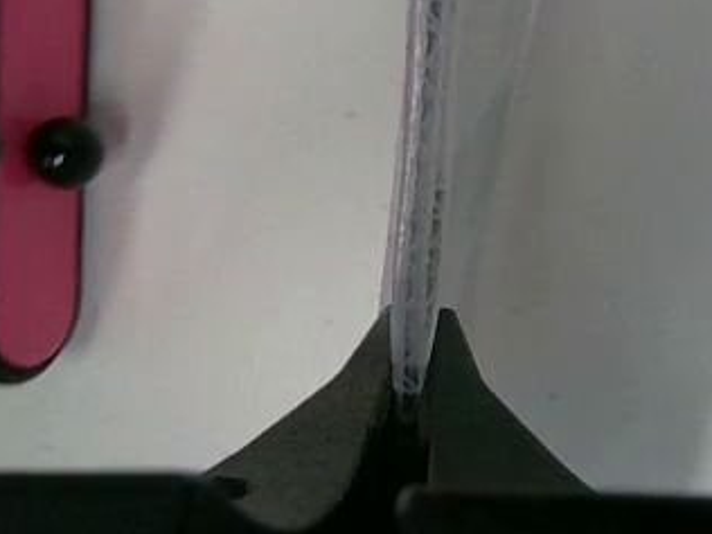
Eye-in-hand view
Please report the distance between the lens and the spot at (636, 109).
Looks like 32.8 cm.
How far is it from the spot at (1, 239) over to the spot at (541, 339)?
It's about 21.8 cm.
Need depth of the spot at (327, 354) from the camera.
38.2 cm or so.
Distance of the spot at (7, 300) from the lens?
The depth is 37.2 cm.
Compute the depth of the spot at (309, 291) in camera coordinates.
Somewhere near 38.2 cm.
